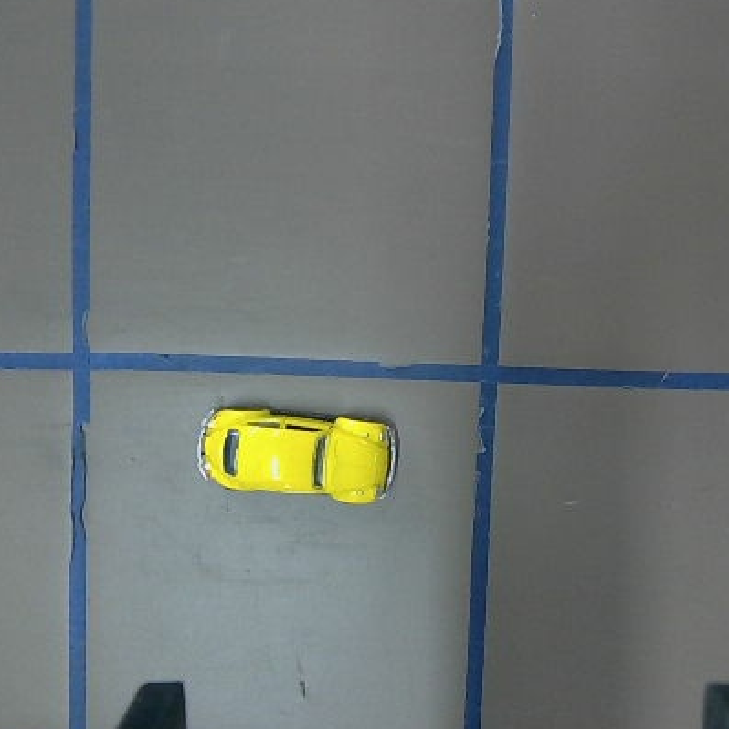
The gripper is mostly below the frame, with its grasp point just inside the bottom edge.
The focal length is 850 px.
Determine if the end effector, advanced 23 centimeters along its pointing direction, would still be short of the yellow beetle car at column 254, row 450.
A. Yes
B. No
A
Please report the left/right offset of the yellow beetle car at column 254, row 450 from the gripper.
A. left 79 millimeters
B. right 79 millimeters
A
